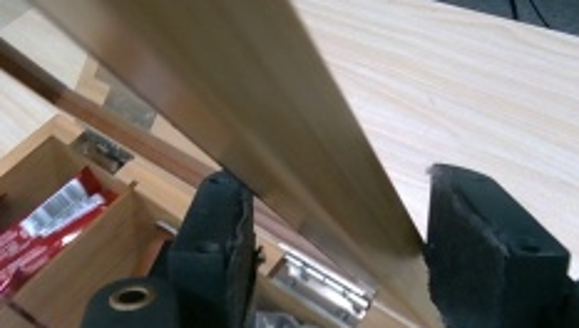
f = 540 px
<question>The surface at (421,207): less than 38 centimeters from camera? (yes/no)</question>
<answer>Yes.</answer>
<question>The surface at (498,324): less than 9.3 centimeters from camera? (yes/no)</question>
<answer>Yes.</answer>
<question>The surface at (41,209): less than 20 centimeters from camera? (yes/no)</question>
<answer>No.</answer>
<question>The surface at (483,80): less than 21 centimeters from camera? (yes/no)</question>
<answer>No.</answer>
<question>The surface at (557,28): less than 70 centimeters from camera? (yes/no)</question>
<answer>No.</answer>
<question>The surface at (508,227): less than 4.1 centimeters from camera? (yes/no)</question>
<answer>No.</answer>
